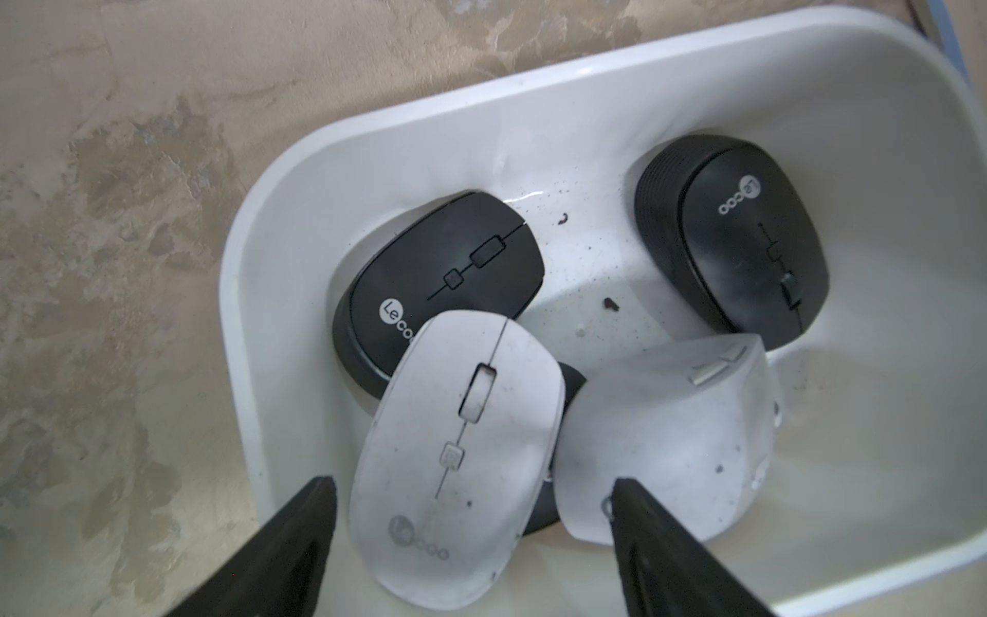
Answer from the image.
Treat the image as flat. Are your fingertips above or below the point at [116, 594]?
Above
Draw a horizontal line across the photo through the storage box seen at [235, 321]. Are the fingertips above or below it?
Below
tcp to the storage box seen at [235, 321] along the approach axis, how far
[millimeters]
21 mm
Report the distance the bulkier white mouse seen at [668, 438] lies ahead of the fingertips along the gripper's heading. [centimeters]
2 cm
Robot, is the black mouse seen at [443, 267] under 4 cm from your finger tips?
No
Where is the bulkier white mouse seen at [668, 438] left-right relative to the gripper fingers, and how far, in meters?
Right by 0.06 m
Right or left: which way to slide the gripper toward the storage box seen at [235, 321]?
Left
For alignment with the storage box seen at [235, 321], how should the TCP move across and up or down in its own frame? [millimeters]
Left by 68 mm / up by 40 mm
